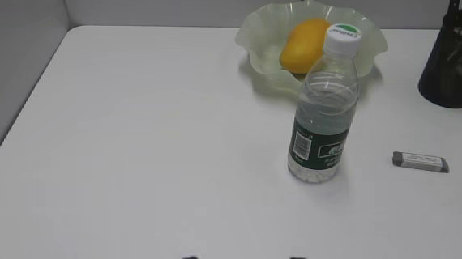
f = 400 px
If the picture were mirrored horizontally, on which side of the bottle at (328, 96) would the eraser show up, right or left?
Answer: left
If the photo were a map with north at the top, would the bottle at (328, 96) be south of the eraser?
Answer: no
Suppose another picture is butted against this photo's left edge. Is the eraser nearer that shared border than the opposite edge?
Answer: no
Trimming the image upward from its lower edge, which of the bottle at (328, 96) or the eraser is the first to be trimmed off?
Answer: the eraser
Would rotating the camera to the right push the bottle at (328, 96) further from the centre of view?
Answer: no
